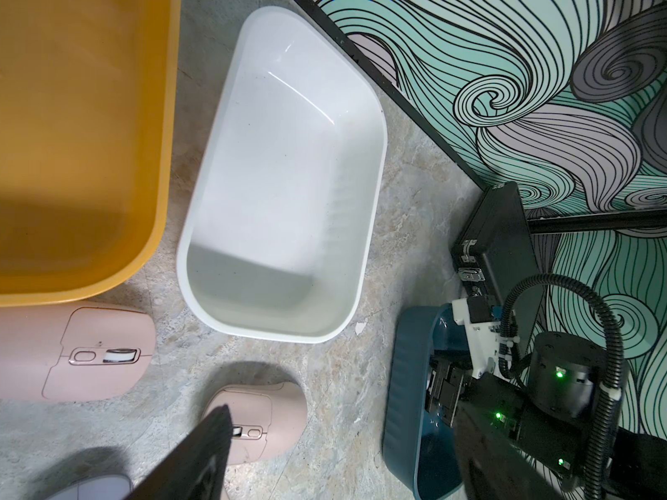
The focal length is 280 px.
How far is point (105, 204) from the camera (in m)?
0.20
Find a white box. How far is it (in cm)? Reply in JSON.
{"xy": [278, 336], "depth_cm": 21.9}
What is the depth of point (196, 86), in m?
0.24
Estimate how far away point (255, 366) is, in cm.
27.4
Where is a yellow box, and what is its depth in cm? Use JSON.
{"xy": [155, 182], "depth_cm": 17.1}
